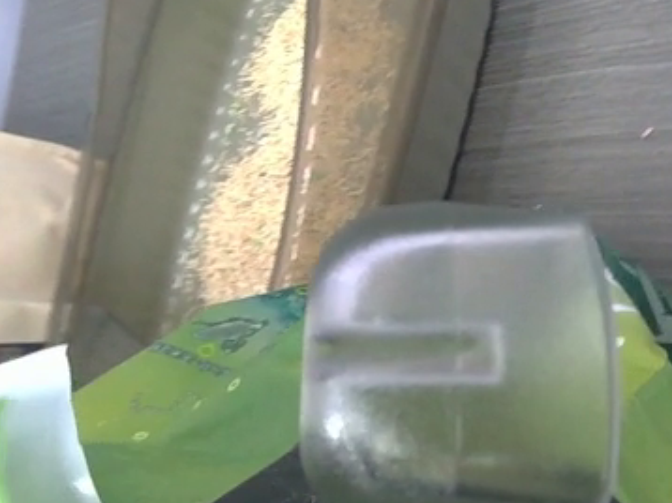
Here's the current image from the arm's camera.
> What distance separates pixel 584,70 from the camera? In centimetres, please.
35.2
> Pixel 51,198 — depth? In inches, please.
22.9
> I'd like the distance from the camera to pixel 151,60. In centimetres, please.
52.4
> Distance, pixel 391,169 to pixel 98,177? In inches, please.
9.9
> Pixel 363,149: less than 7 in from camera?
nope
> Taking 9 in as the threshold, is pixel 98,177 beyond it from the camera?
yep
